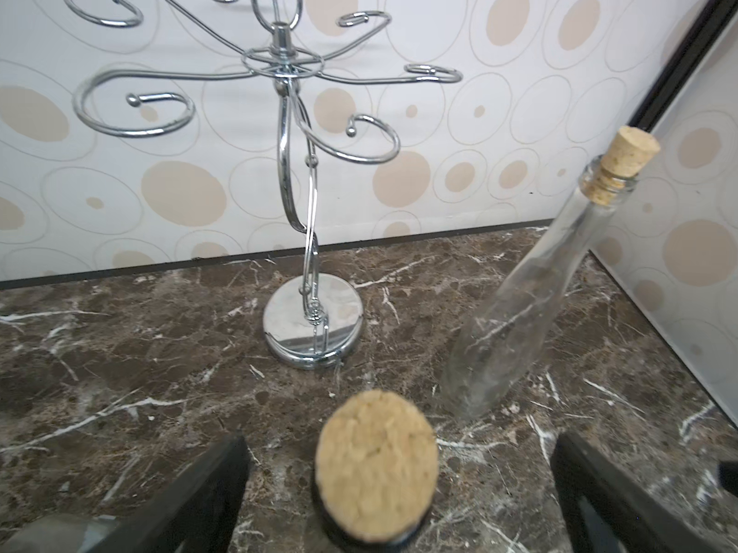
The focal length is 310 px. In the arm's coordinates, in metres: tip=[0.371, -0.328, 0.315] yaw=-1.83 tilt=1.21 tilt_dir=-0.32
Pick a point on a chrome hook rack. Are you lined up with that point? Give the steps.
Chrome hook rack: pixel (313, 335)
Going straight down, the gripper lands at: (354, 537)
Error right in the image ≈ -0.074 m
Error up in the image ≈ 0.202 m
Image right, in the arm's axes = (cos(yaw), sin(yaw)) = (cos(-1.83), sin(-1.83)) = (-0.256, -0.967)
Image up, in the arm's axes = (-sin(yaw), cos(yaw)) = (0.967, -0.256)
Move = error right * image right + error up * image up = -0.074 * (-0.256, -0.967) + 0.202 * (0.967, -0.256) = (0.214, 0.020) m
New position = tip + move = (0.371, -0.328) + (0.214, 0.020) = (0.585, -0.308) m
Distance to move = sqrt(0.214^2 + 0.020^2) = 0.215 m
Lined up (within 0.02 m)? 0.215 >= 0.02, so no
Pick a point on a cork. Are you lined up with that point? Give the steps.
Cork: pixel (633, 148)
Going straight down, the gripper lands at: (354, 537)
Error right in the image ≈ 0.118 m
Error up in the image ≈ 0.125 m
Image right, in the arm's axes = (cos(yaw), sin(yaw)) = (cos(-1.83), sin(-1.83)) = (-0.256, -0.967)
Image up, in the arm's axes = (-sin(yaw), cos(yaw)) = (0.967, -0.256)
Move = error right * image right + error up * image up = 0.118 * (-0.256, -0.967) + 0.125 * (0.967, -0.256) = (0.091, -0.146) m
New position = tip + move = (0.371, -0.328) + (0.091, -0.146) = (0.462, -0.474) m
Distance to move = sqrt(0.091^2 + (-0.146)^2) = 0.172 m
Lined up (within 0.02 m)? 0.172 >= 0.02, so no
